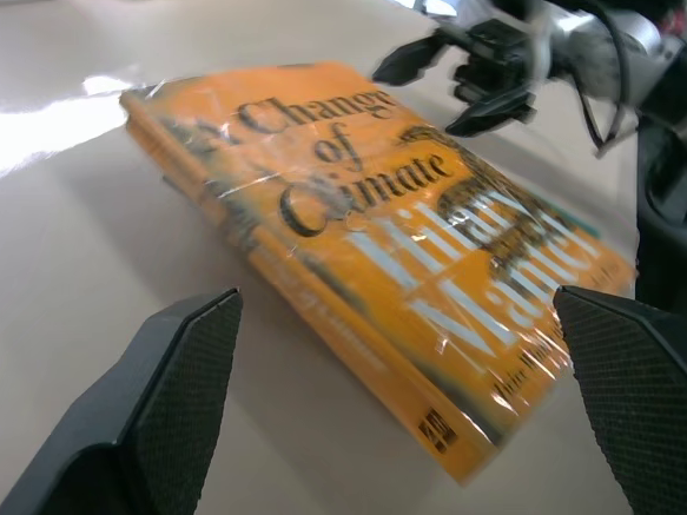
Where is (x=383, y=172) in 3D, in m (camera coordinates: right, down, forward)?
(0.020, -0.042, 0.232)

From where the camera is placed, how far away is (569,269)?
0.217 meters

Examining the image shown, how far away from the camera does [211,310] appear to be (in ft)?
0.282

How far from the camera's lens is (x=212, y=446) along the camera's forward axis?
8.4 centimetres

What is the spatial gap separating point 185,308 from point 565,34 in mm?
375

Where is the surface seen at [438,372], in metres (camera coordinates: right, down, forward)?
(0.031, 0.038, 0.151)

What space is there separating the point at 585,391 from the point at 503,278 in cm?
11.1

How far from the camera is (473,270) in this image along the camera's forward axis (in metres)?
0.197

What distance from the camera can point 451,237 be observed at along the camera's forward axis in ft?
0.690

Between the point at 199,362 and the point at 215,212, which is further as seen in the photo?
the point at 215,212

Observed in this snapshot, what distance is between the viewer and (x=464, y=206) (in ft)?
0.759

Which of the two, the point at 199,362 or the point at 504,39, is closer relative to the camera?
the point at 199,362

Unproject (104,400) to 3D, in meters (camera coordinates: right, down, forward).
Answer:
(-0.032, 0.019, 0.062)

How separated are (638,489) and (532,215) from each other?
0.188 meters

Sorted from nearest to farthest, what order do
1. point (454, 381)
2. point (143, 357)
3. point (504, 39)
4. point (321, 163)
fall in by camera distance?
point (143, 357) → point (454, 381) → point (321, 163) → point (504, 39)

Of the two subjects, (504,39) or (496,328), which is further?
(504,39)

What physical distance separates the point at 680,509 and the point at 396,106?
0.258 metres

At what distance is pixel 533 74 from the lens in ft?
1.103

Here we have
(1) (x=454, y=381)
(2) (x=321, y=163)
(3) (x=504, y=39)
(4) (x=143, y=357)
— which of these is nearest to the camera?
(4) (x=143, y=357)

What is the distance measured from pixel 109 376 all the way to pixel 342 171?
0.553 feet

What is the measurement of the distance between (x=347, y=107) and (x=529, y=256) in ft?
0.429

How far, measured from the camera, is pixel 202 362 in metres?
0.079

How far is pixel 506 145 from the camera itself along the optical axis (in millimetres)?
461
